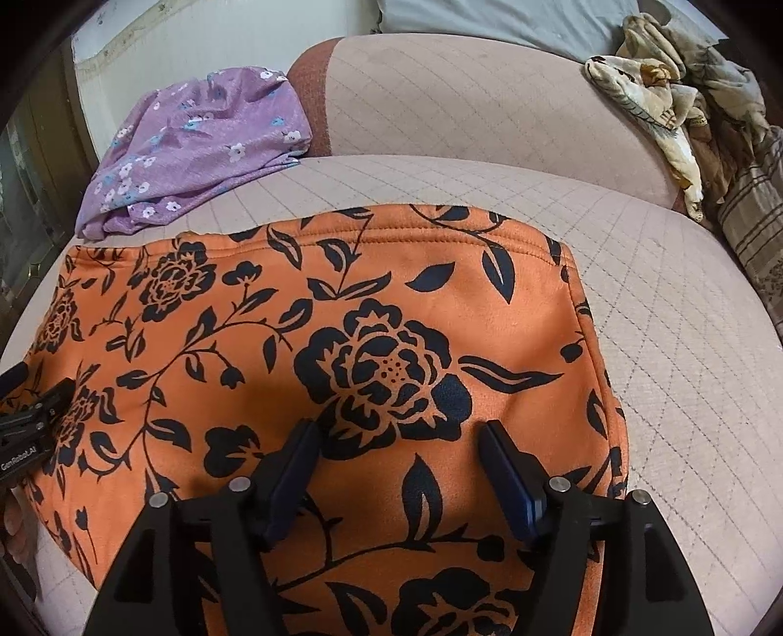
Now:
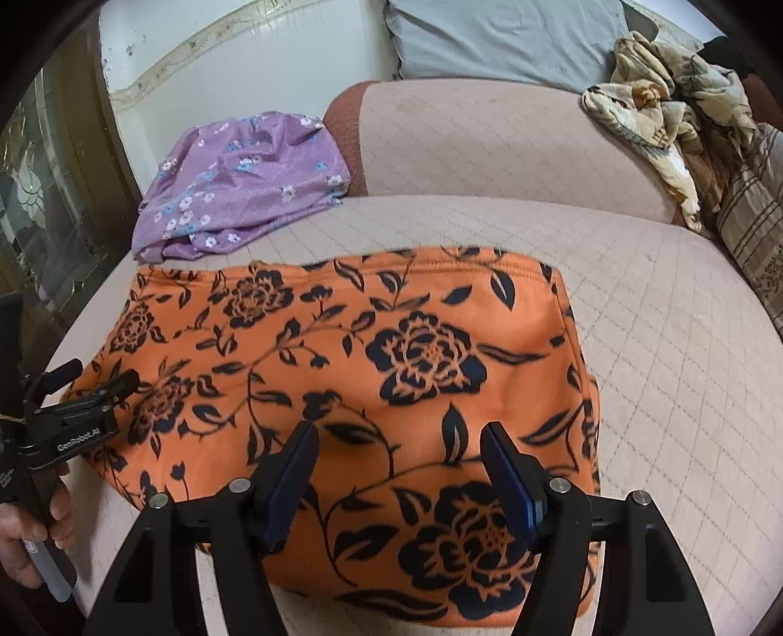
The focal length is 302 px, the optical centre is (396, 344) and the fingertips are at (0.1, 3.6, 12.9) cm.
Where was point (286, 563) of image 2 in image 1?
out of view
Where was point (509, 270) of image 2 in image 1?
[508, 244]
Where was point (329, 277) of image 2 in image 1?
[259, 250]
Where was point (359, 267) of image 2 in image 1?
[297, 235]
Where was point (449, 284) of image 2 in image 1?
[420, 260]
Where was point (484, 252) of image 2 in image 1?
[474, 215]
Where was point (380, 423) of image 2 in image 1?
[309, 486]
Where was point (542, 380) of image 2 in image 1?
[553, 417]
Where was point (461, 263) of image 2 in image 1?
[439, 229]
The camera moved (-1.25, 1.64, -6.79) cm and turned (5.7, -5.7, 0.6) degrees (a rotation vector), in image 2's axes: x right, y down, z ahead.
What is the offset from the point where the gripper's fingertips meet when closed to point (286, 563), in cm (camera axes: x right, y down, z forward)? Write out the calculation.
Same point in image 1: out of view, so can't triangulate
Depth ~ 11.1 cm
Right of the camera ~ -5.4 cm
Down from the camera ~ 10.7 cm
From the fingertips = (right, down, depth) - fingertips = (-5.4, 10.7, 11.1) - (0.1, 3.6, 12.9) = (-5.5, 7.1, -1.8) cm
Is that point where the fingertips would close? no
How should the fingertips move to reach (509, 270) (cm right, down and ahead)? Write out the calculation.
Same point in image 1: (508, 244)
Lens distortion: small
Without the rotation = (508, 244) rotated by (-5.7, 5.7, -0.6) degrees = (539, 272)
Parallax in x = 539 - 509 = 30 px
Pixels from centre = 539 - 396 = 143 px
Depth = (focal length * move right - pixels from centre * move ahead) / parallax = (302 * (-1.25) - 143 * (-6.79)) / 30 = (-377.5 - (-970.97)) / 30 = 593.47 / 30 = 19.8 cm
Right of the camera ~ 8.0 cm
Down from the camera ~ -5.2 cm
From the fingertips = (right, down, depth) - fingertips = (8.0, -5.2, 19.8) - (0.1, 3.6, 12.9) = (7.9, -8.8, 6.9) cm
Is that point where the fingertips would close? no
